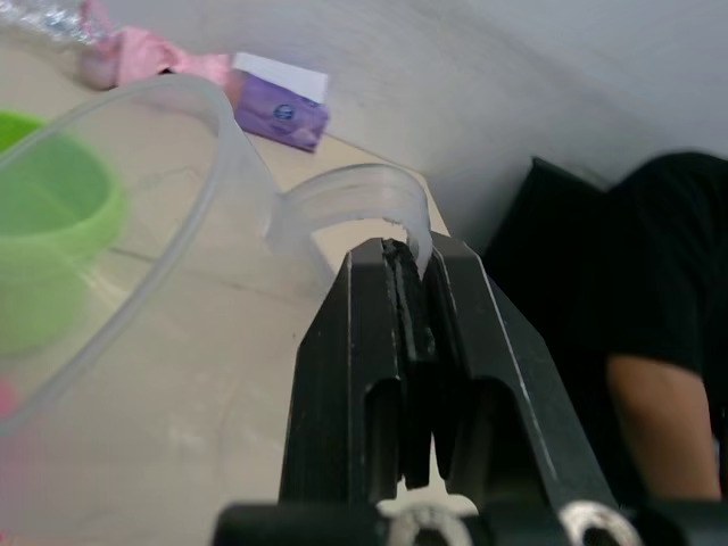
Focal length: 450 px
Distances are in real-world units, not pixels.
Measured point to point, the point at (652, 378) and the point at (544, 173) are 16.9 in apart.
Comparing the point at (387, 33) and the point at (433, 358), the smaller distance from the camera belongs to the point at (433, 358).
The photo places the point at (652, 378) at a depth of 19.4 in.
